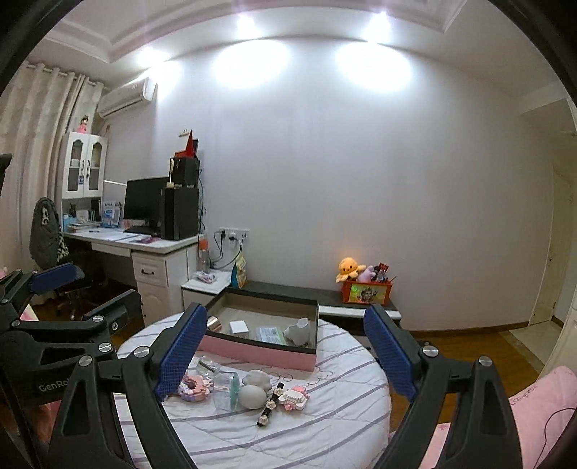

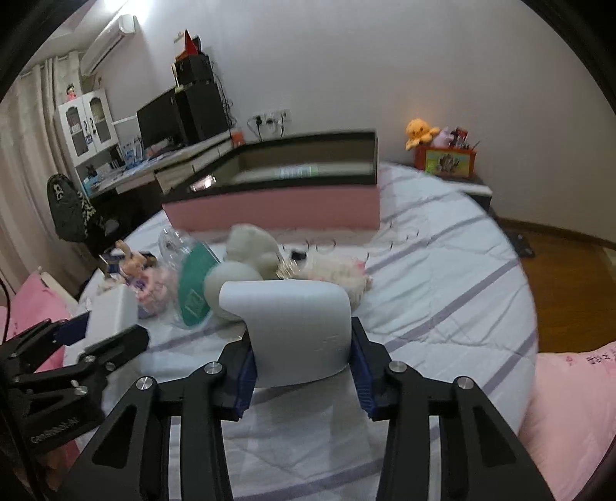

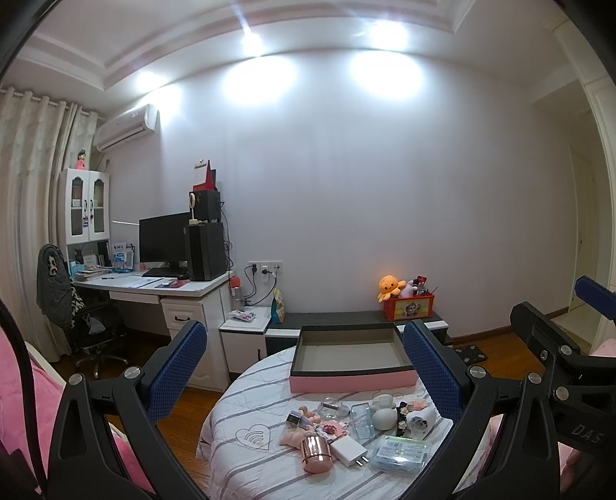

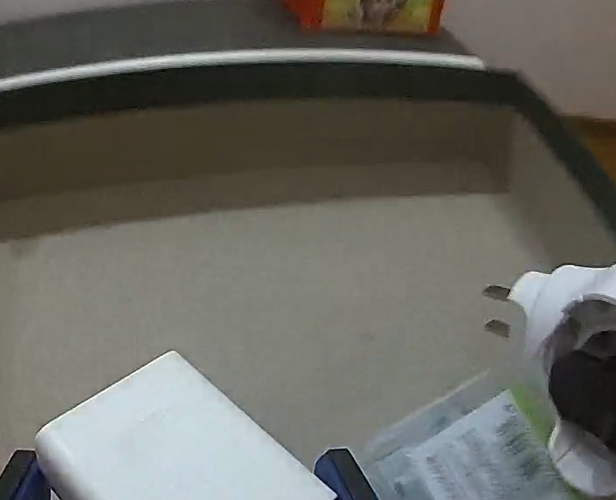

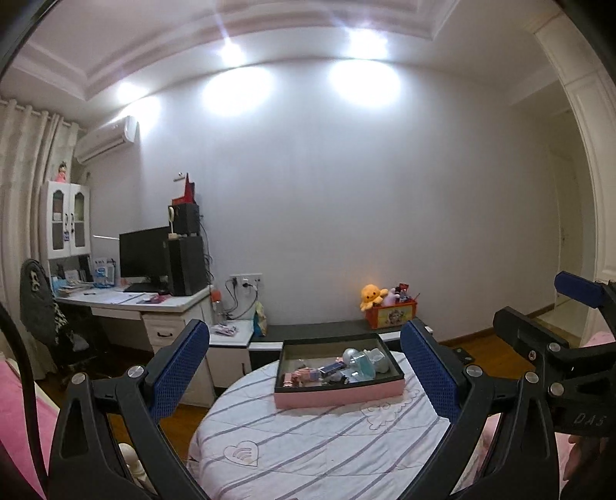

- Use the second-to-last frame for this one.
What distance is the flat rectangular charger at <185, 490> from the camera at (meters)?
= 0.080
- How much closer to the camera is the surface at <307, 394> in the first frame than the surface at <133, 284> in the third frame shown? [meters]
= 0.997
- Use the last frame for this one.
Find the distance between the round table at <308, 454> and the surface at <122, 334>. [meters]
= 2.298
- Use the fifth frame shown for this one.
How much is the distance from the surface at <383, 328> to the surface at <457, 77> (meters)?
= 2.441
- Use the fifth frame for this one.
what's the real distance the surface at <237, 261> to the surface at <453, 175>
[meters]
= 1.790
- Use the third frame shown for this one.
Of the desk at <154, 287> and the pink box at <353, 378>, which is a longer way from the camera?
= desk
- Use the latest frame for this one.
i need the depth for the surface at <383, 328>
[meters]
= 1.413
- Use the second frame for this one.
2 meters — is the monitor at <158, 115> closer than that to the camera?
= yes
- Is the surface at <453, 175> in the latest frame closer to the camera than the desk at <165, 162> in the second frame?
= no
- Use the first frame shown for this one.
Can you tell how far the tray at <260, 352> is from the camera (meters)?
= 0.388
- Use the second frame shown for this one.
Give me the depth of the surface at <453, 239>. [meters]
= 0.181
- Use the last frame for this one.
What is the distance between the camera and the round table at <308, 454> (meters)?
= 0.281
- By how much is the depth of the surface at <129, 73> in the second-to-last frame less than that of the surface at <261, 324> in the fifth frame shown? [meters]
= 1.289
